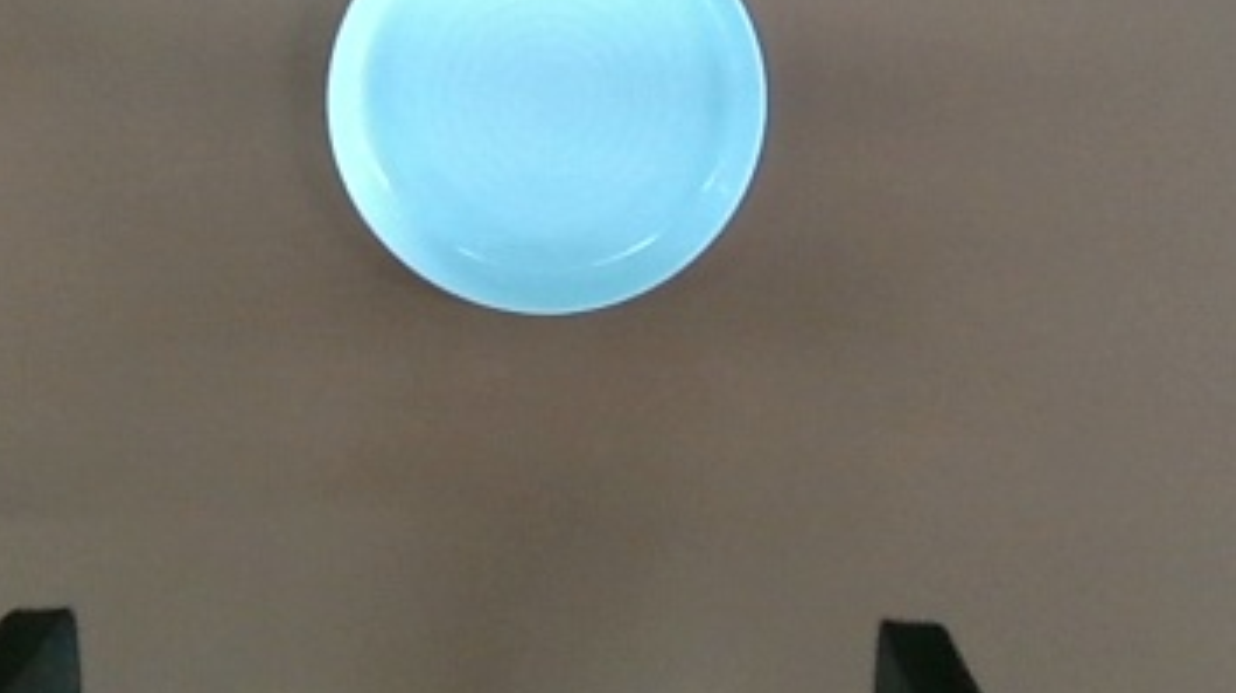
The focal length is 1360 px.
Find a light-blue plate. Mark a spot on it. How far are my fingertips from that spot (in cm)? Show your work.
Where the fingertips would meet: pixel (490, 652), depth ≈ 16.4 cm
Light-blue plate: pixel (544, 64), depth ≈ 58.4 cm
Ahead = object depth - fingertip depth = 58.4 - 16.4 = 42.0 cm
Right of the fingertips ≈ -0.4 cm
Down from the fingertips ≈ -10.1 cm
Distance = √(ahead² + right² + down²) = √(42.0² + (-0.4)² + (-10.1)²) = 43.2 cm
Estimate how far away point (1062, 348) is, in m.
0.63
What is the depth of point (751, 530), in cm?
64.7
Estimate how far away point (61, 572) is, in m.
0.64
